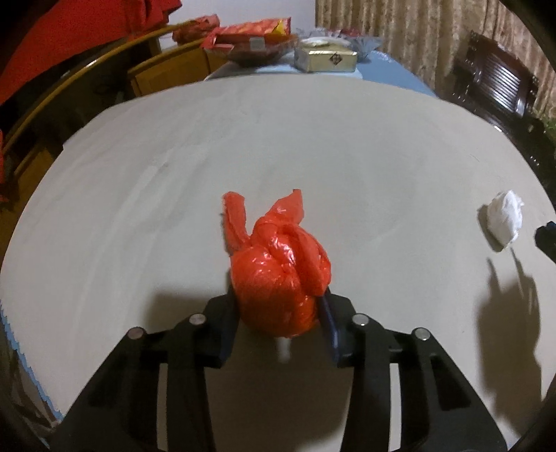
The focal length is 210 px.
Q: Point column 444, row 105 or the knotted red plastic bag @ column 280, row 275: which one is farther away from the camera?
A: Point column 444, row 105.
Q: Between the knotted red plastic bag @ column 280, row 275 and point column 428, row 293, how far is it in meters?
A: 0.111 metres.
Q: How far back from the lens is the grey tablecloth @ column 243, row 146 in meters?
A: 0.215 metres.
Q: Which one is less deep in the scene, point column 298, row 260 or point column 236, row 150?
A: Point column 298, row 260.
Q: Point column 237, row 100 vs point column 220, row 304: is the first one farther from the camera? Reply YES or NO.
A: YES.
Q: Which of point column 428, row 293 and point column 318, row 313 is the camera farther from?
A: Point column 428, row 293.
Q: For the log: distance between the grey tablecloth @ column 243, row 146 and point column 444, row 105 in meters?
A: 0.441 metres.
